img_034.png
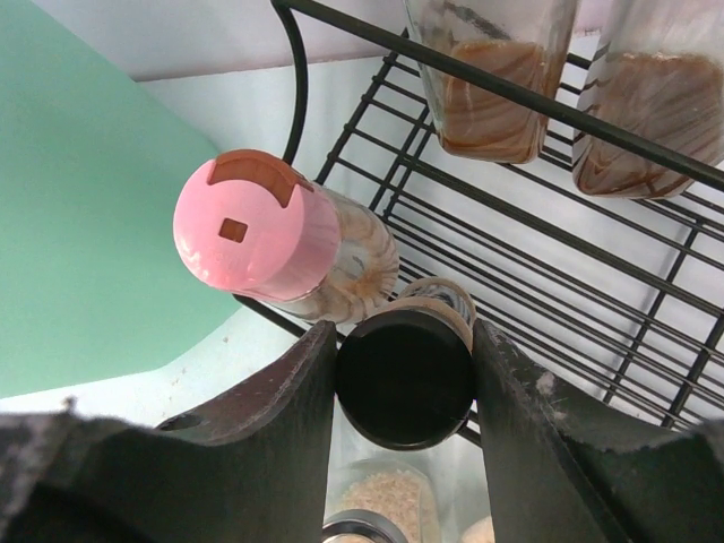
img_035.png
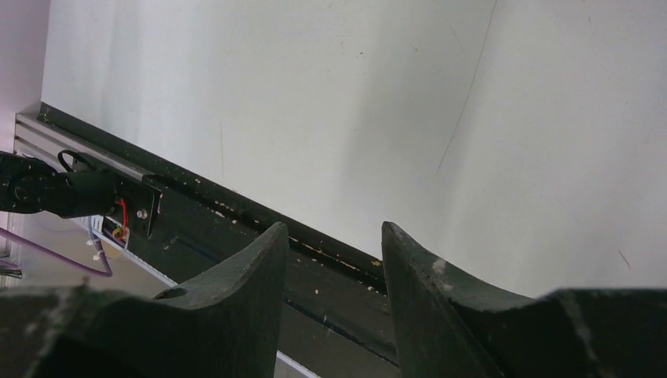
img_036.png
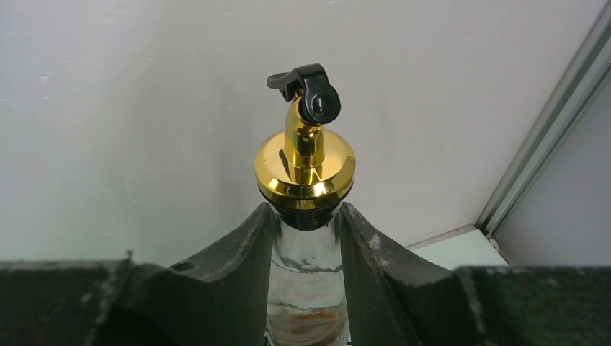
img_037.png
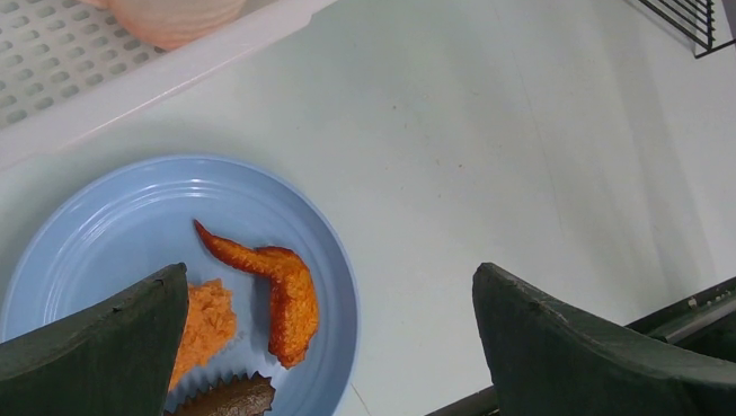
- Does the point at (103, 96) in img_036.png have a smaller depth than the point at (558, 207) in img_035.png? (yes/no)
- yes
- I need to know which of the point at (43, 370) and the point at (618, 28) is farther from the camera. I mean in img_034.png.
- the point at (43, 370)
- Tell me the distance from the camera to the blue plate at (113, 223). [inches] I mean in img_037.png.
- 10.6 inches
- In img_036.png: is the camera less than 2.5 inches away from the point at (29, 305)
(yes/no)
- yes
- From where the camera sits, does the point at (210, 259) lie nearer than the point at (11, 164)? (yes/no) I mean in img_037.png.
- no
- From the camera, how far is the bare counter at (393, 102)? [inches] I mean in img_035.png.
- 12.2 inches
